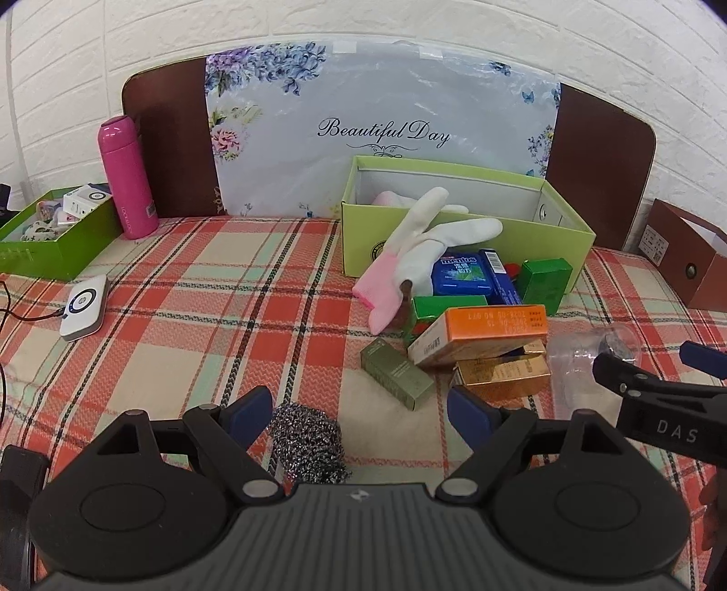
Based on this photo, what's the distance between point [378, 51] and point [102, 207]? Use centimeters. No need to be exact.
Approximately 45 centimeters.
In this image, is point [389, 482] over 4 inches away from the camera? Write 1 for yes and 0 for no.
1
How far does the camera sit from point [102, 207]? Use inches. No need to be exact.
Approximately 15 inches.
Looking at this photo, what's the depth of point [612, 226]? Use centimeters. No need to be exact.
Approximately 45 centimeters.
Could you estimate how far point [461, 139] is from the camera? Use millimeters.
Approximately 395 millimeters.
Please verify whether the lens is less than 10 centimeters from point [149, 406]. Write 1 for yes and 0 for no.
0
